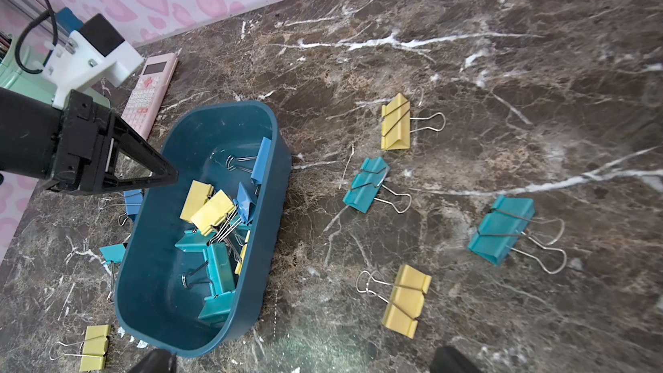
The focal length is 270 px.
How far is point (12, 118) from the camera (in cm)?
18.6
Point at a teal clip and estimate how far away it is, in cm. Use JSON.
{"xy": [367, 185], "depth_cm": 26.3}
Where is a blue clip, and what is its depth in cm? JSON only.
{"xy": [507, 220], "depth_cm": 21.3}
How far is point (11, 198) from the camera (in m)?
0.593
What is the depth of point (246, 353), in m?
0.282
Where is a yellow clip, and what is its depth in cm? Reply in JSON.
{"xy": [201, 190], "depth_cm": 35.4}
